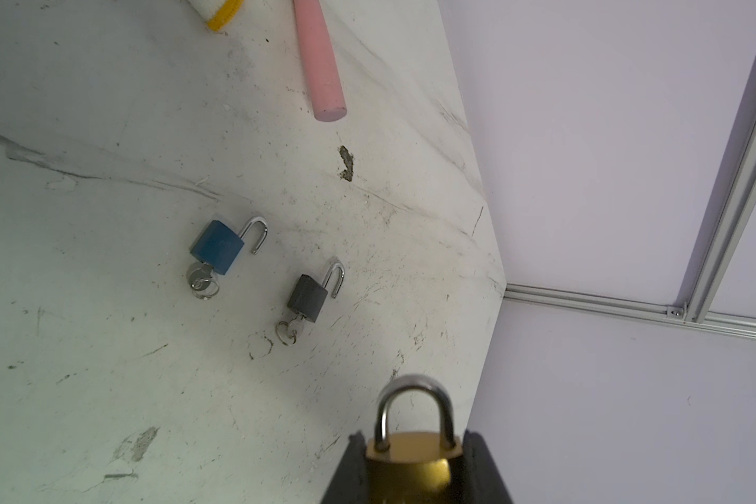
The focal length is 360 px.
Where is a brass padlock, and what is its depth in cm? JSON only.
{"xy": [414, 486], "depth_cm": 7.4}
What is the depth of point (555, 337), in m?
0.829
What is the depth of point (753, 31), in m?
0.389
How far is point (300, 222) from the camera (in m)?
0.299
